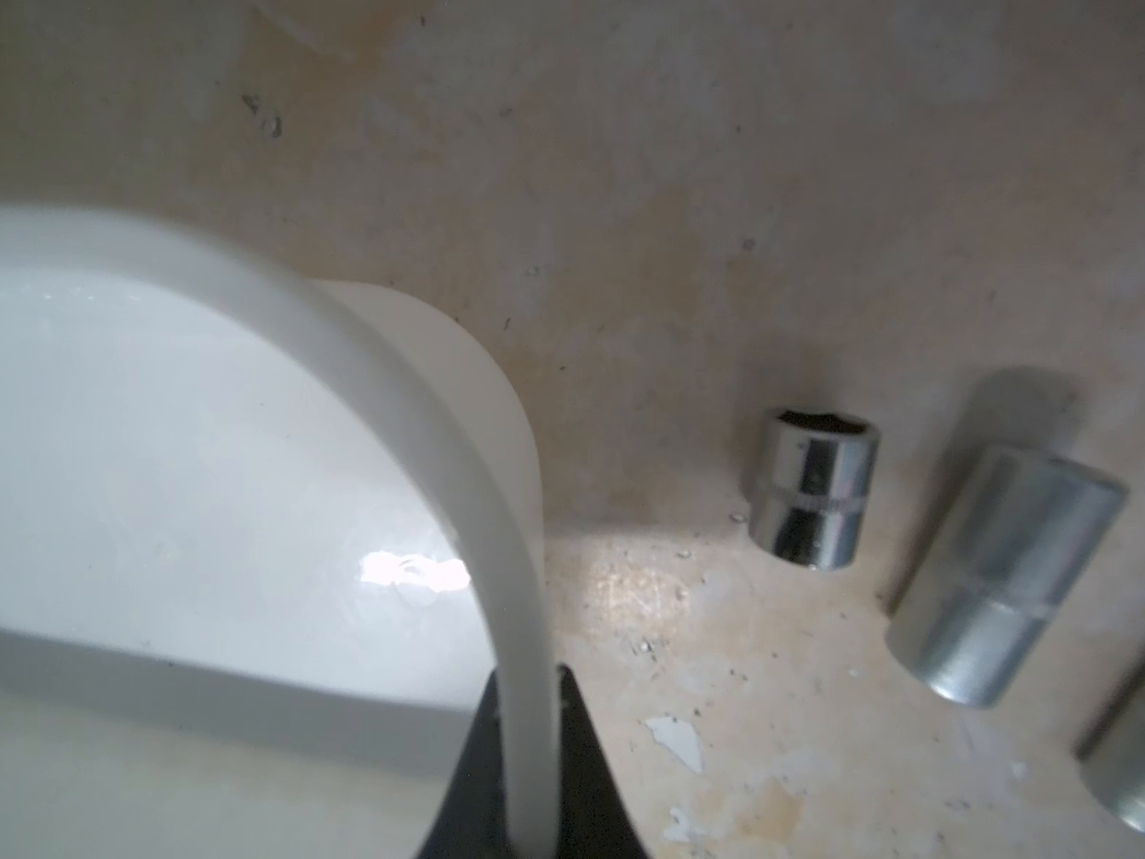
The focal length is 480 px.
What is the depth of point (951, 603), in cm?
9.3
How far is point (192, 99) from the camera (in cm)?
10.8
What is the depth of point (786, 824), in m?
0.13
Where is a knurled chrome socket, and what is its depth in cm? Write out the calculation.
Position in the image: (1033, 511)
Opposite edges: (928, 685), (1064, 459)
Size in the image = √((1064 − 928)² + (685 − 459)²) = 264 px
Real size ≈ 4.6 cm
Depth = focal length × real size ÷ size in the image = 480 × 4.6 ÷ 264 = 8.4 cm
